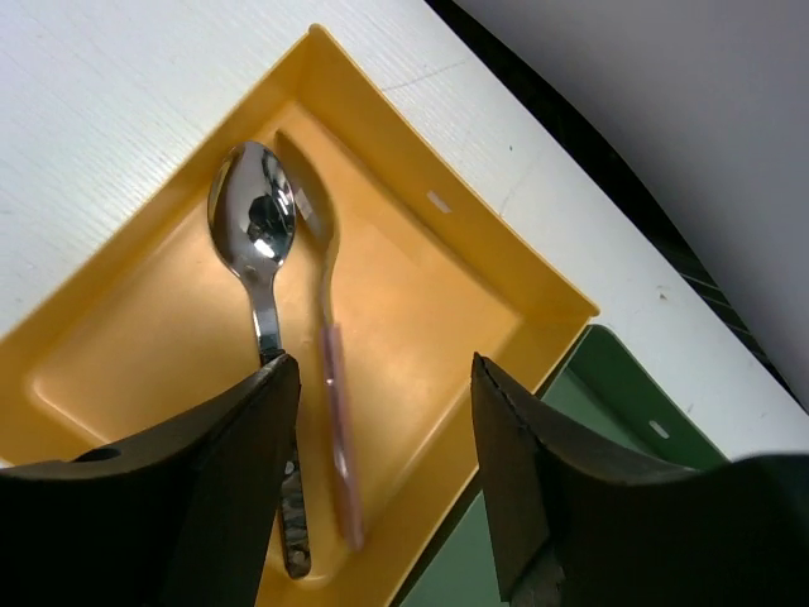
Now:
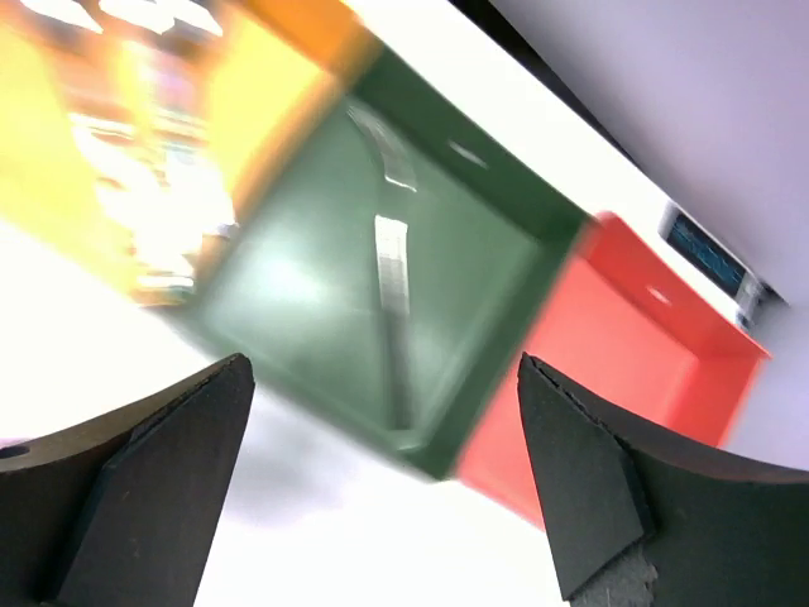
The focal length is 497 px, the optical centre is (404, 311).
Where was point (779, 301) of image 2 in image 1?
out of view
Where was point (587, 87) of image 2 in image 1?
[762, 318]
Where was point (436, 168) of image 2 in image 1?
[599, 412]
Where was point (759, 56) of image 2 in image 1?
out of view
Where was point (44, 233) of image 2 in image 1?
hidden
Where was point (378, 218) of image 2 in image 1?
hidden
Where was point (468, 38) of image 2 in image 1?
[647, 259]
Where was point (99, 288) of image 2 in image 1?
hidden
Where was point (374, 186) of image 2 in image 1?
hidden
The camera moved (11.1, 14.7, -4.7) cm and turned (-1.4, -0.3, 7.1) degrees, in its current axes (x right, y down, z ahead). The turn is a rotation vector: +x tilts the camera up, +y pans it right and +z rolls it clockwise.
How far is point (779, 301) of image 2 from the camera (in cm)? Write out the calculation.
Match in image 1: out of view, so can't triangulate
Depth by eye: about 49.6 cm
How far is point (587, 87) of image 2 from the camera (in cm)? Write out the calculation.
Match in image 1: (762, 318)
Lens distortion: small
Corrected for the turn = (762, 318) rotated by (1.4, 0.3, -7.1) degrees = (764, 261)
Disparity in x = 764 - 587 = 177 px
Pixels from centre = 764 - 404 = 360 px
Depth = (focal length * move right - pixels from centre * move ahead) / disparity = (497 * 11.1 - 360 * (-4.7)) / 177 = (5516.7 - (-1692)) / 177 = 7208.7 / 177 = 40.7 cm
